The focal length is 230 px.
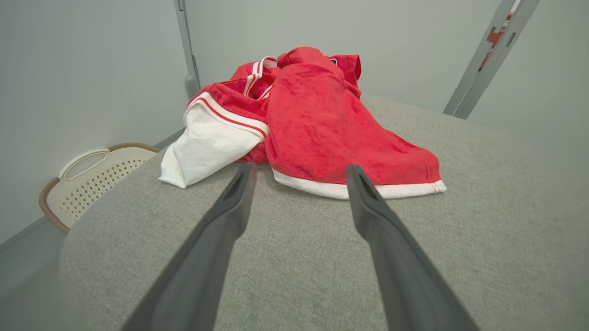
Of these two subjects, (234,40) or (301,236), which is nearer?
(301,236)

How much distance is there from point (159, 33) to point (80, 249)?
1.967ft

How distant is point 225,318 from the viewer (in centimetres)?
16.1

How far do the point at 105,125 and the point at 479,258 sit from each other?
76.8cm

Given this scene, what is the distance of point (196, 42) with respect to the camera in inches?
35.97

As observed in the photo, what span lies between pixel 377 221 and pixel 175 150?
21.8 cm

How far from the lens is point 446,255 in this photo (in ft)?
0.638

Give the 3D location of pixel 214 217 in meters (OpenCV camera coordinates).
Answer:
(-0.027, 0.020, 0.075)

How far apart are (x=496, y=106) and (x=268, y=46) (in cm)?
76.3

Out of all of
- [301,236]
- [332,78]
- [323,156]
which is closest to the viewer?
[301,236]

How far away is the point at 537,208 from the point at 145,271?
40.5cm

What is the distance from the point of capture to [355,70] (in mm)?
367

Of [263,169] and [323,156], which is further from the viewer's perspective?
[263,169]

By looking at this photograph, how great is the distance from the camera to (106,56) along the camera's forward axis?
0.502m

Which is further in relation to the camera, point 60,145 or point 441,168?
point 60,145

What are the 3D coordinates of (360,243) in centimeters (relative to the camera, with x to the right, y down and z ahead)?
(6.0, 7.7, 20.0)

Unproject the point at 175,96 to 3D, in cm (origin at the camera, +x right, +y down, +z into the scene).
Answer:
(-37.8, -19.6, 70.7)

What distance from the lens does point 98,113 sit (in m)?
0.534

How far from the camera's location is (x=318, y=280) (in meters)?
0.178

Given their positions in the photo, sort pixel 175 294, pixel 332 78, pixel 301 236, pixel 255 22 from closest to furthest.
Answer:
pixel 175 294
pixel 301 236
pixel 332 78
pixel 255 22

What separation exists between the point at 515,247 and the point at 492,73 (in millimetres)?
625

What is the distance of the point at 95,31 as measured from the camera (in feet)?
1.528

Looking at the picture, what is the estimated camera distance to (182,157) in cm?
22.6
